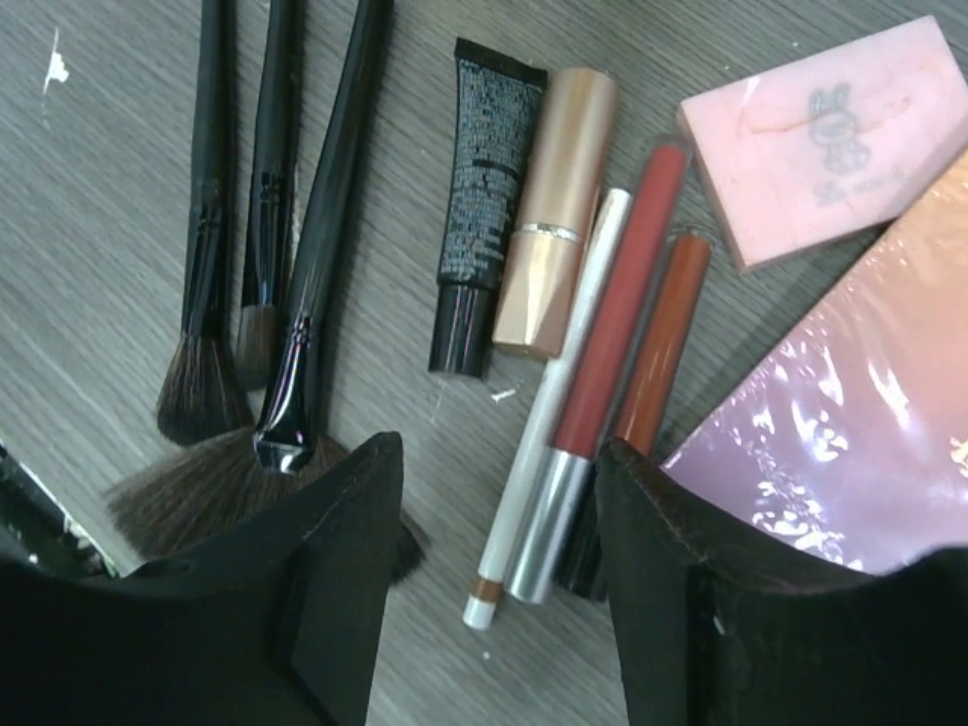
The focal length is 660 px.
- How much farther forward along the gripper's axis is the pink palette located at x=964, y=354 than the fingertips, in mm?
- Approximately 19 mm
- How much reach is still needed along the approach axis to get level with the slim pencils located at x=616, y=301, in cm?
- Approximately 4.6 cm
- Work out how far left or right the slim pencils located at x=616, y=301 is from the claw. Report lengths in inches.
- Right 1.3 in
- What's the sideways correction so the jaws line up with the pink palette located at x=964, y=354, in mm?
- Right 112 mm
